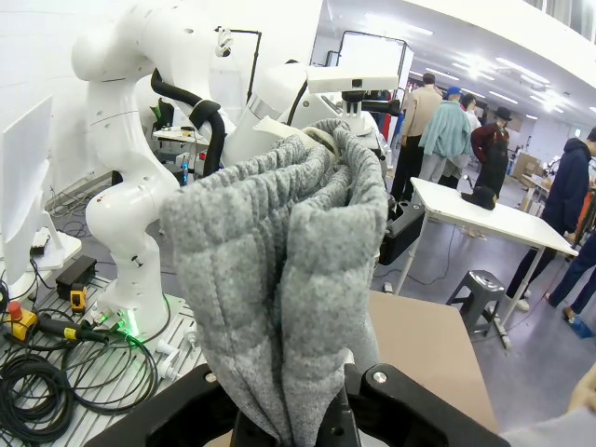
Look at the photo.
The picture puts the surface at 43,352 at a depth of 0.61 meters.
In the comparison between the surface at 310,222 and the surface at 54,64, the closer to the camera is the surface at 310,222.
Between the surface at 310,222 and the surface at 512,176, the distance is 7.06 meters.
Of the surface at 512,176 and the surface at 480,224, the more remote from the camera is the surface at 512,176.
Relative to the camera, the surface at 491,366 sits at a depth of 1.87 meters.
